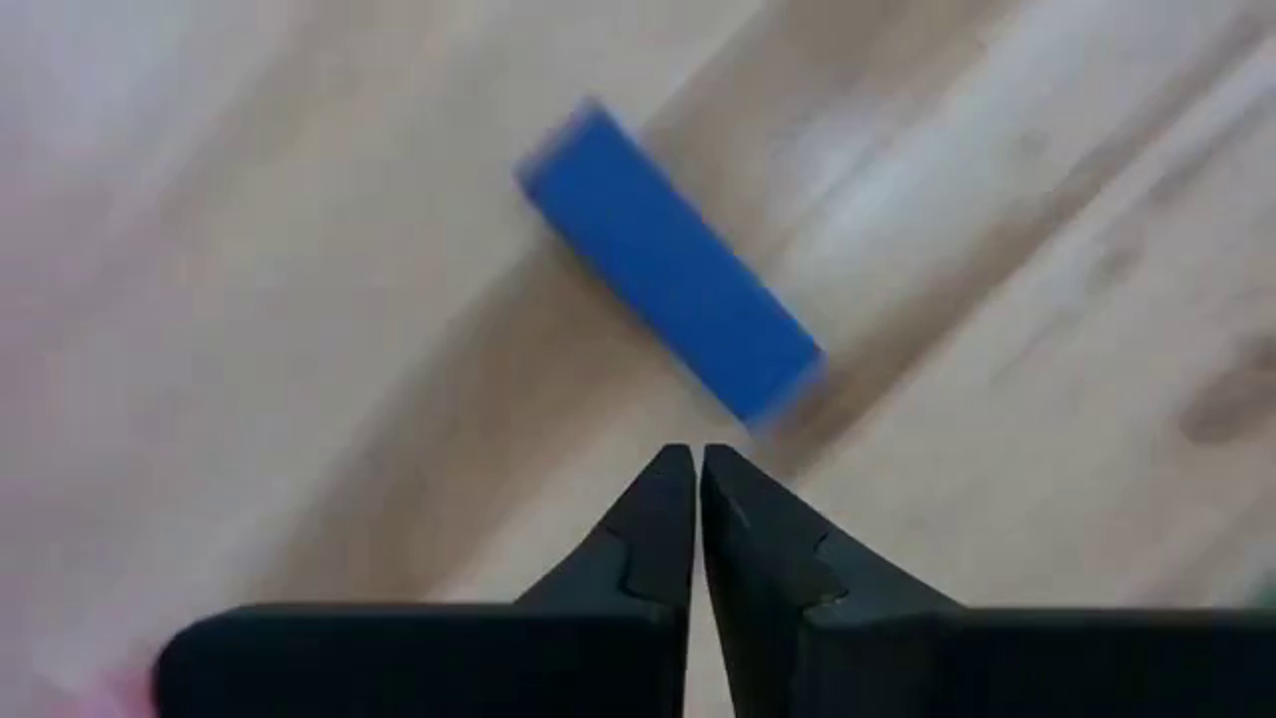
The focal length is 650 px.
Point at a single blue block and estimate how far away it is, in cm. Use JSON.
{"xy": [668, 264], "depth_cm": 15.3}
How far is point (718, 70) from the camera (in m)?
0.152
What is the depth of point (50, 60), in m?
0.148
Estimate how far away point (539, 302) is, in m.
0.159
